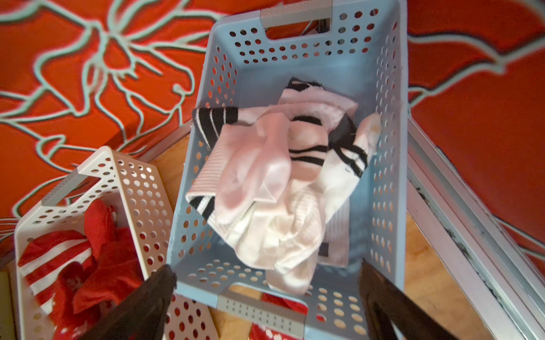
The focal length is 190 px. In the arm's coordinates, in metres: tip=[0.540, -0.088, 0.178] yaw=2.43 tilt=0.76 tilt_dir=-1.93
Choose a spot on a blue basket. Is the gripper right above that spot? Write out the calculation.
Blue basket: at (352, 58)
Going straight down, the gripper lands at: (297, 248)
Offset right in the image ~ 0.072 m
Offset up in the image ~ 0.214 m
Image right, in the arm's axes = (cos(yaw), sin(yaw)) = (cos(2.43), sin(2.43)) = (-0.757, 0.653)
Image up, in the arm's axes = (-sin(yaw), cos(yaw)) = (-0.653, -0.757)
Move = offset right * image right + offset up * image up = 0.072 * (-0.757, 0.653) + 0.214 * (-0.653, -0.757) = (-0.194, -0.115) m
Goal = tip + move = (0.540, -0.088) + (-0.194, -0.115) = (0.346, -0.203) m
Length of the move = sqrt((-0.194)**2 + (-0.115)**2) = 0.226 m
Lined up (within 0.02 m)? 0.226 >= 0.02, so no
